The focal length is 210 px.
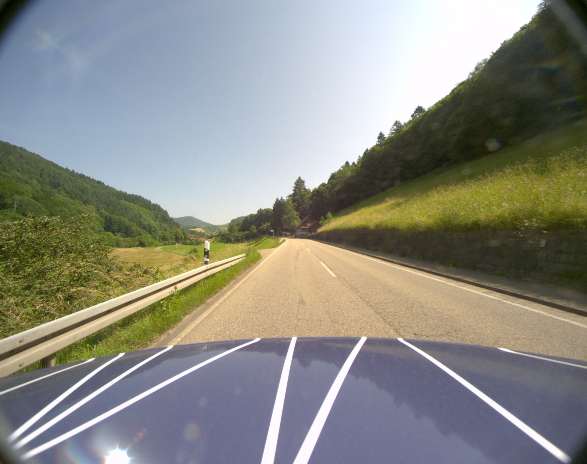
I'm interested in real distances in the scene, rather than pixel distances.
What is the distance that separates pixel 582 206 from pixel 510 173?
11.9 meters

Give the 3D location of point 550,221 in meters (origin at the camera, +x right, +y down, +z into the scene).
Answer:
(7.17, -0.37, 5.78)

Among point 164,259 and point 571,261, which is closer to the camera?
point 571,261

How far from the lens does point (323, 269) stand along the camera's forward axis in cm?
949

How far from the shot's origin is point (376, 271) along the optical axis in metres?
9.11

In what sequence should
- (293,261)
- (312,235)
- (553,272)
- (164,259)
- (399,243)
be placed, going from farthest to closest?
(164,259) > (312,235) > (399,243) > (293,261) > (553,272)

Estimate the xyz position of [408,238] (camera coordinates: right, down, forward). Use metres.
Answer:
(6.99, 0.24, 12.67)

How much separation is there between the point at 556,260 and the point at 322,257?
1061cm

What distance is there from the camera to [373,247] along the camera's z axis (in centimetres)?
1776

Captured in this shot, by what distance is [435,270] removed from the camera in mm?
8661

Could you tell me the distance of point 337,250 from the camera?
20696mm

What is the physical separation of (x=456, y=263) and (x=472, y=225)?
1672 millimetres

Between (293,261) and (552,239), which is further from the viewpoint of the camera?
(293,261)

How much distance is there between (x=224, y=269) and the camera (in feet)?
23.3

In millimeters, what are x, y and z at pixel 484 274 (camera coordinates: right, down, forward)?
(6645, 1387, 7226)

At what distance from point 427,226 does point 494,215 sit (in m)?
3.35

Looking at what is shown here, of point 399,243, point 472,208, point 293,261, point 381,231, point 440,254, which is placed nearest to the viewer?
point 472,208

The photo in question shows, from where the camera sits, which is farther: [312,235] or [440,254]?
[312,235]

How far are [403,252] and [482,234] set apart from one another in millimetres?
5005

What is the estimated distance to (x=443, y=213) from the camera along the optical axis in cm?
990

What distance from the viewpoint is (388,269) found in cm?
953

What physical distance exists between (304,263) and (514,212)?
28.1 feet

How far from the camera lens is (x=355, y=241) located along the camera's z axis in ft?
76.6
